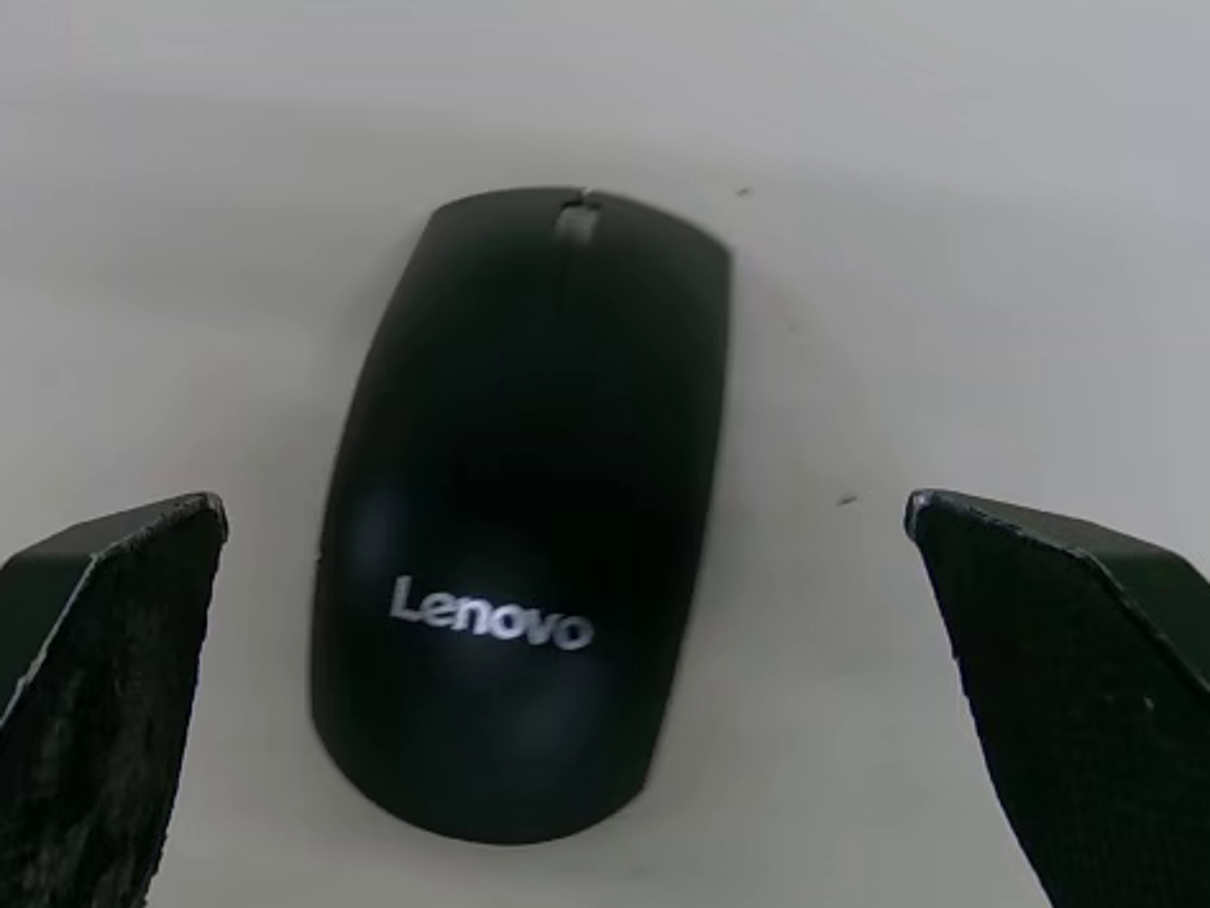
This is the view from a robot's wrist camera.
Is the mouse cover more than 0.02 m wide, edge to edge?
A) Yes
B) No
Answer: A
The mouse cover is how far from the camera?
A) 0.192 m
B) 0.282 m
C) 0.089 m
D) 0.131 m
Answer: D
